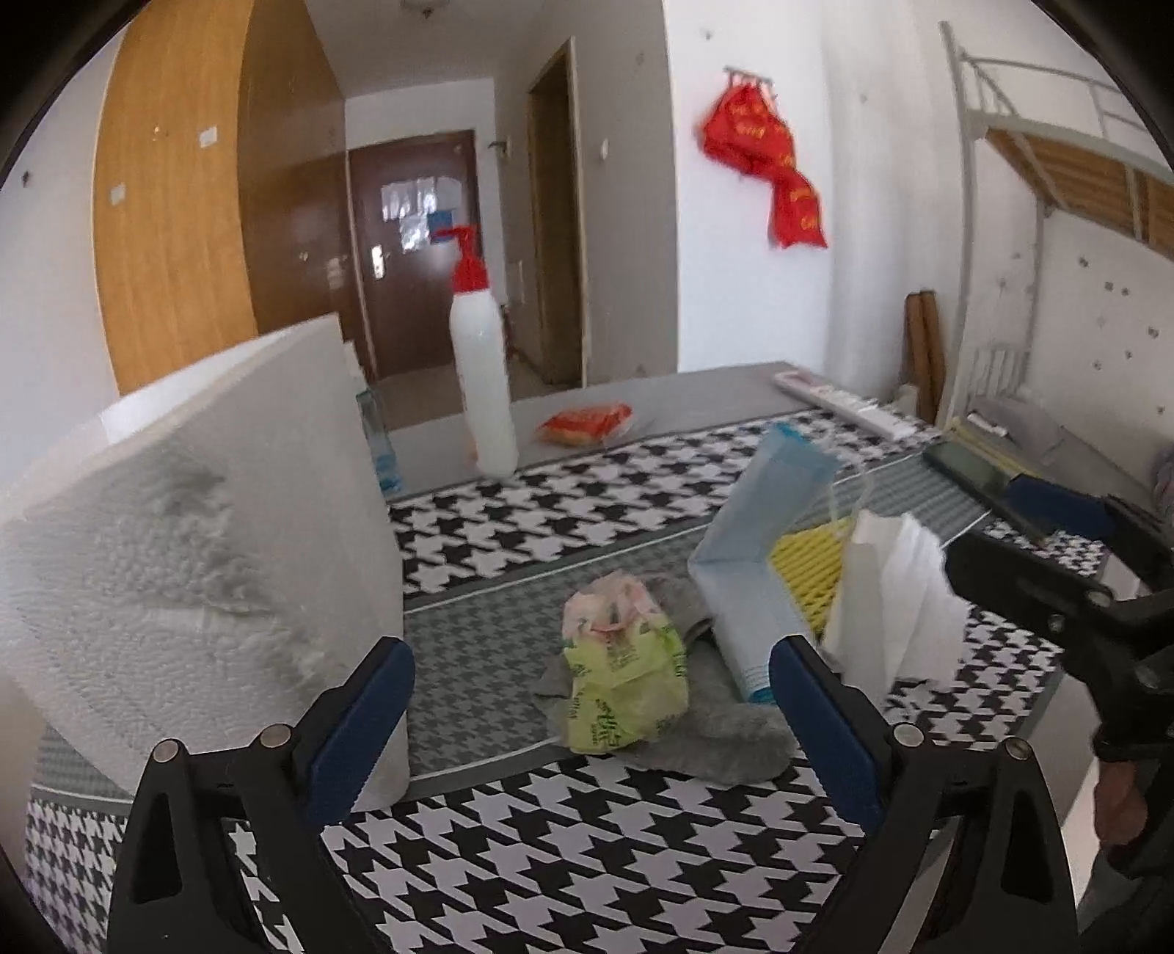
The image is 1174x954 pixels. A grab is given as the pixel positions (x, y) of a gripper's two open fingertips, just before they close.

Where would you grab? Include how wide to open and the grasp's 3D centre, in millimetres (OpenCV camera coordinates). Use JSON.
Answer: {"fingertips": [[543, 683], [698, 669]], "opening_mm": 68, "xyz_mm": [14, 73, 187]}

